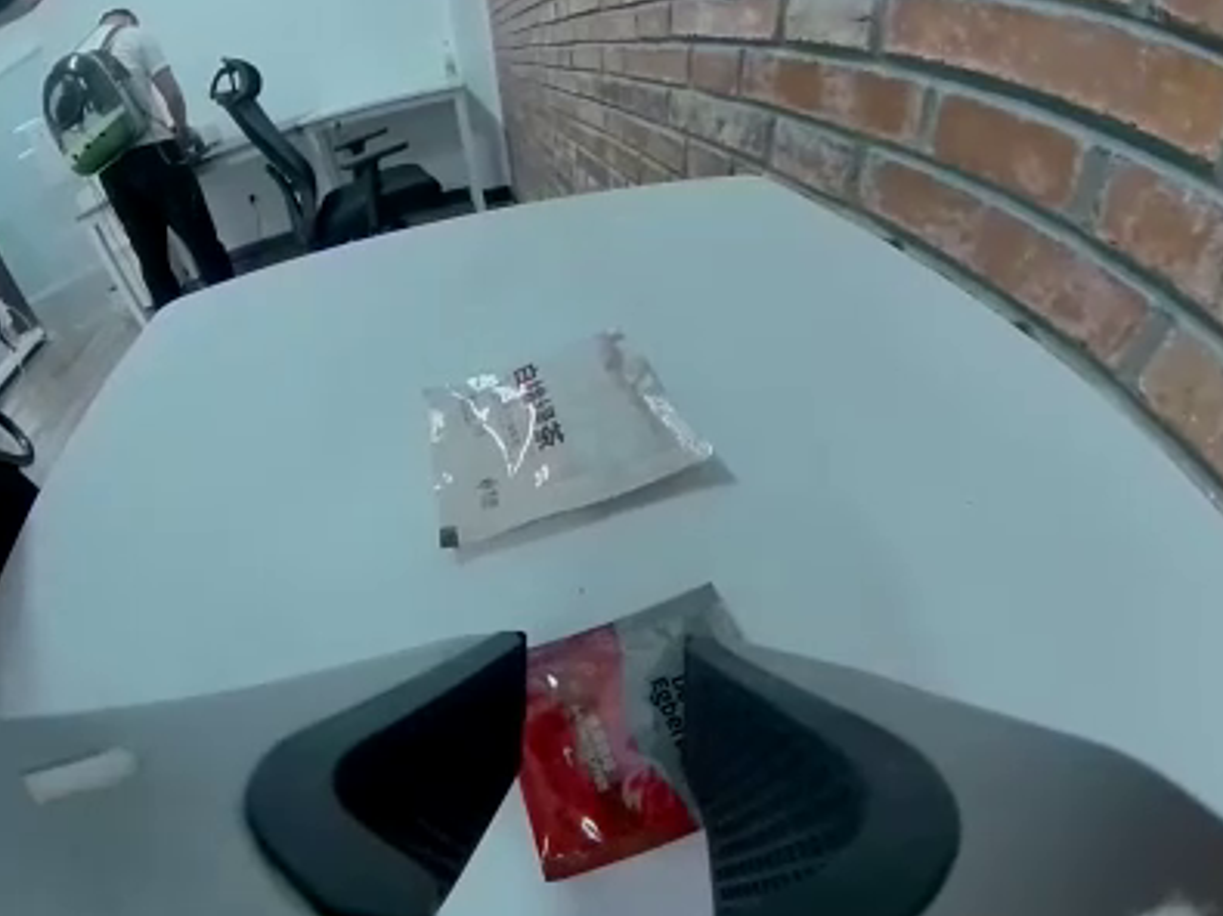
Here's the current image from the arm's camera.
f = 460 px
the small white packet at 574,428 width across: 9.3 cm
